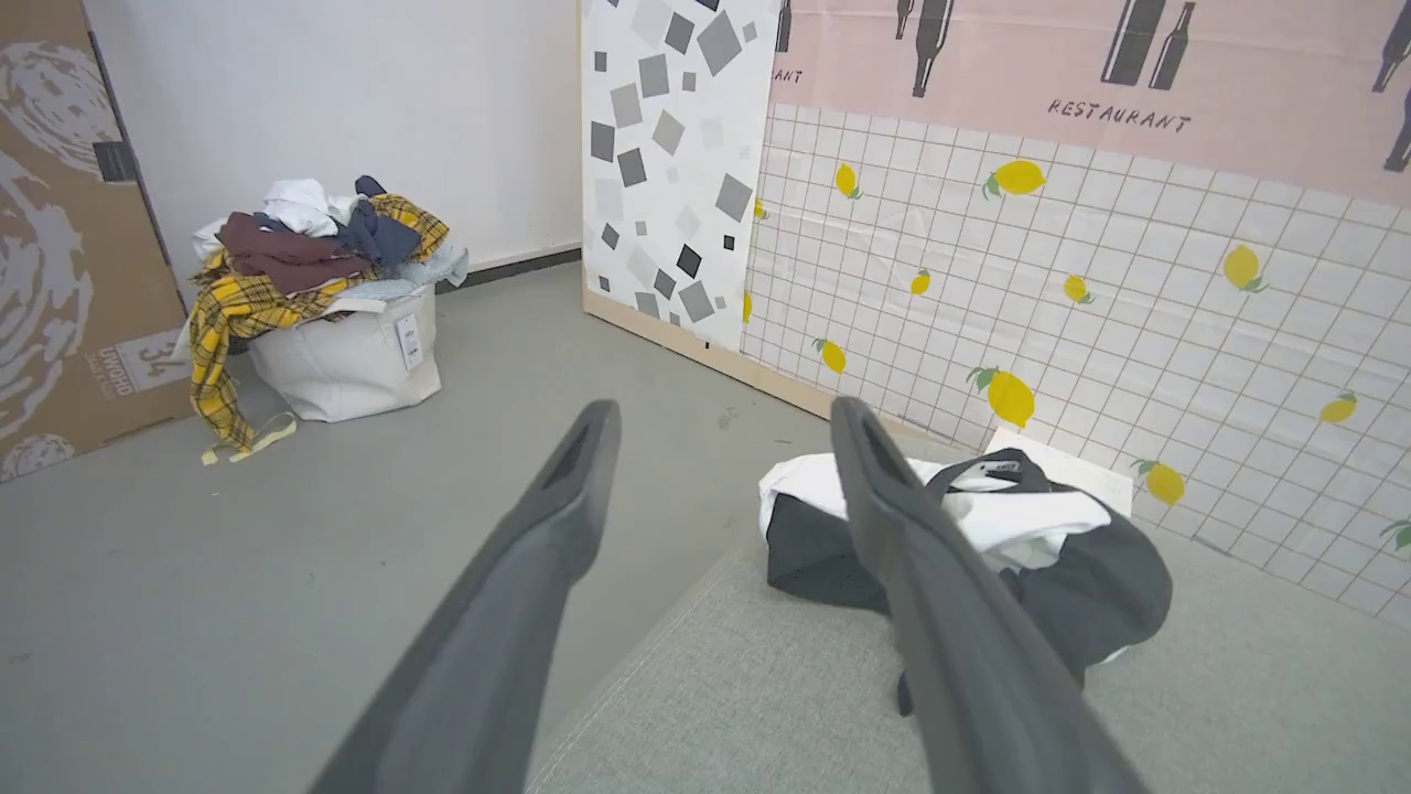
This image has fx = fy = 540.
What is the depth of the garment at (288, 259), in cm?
85.5
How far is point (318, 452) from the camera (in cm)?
98.2
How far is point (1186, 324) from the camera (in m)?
0.745
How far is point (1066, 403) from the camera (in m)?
0.876
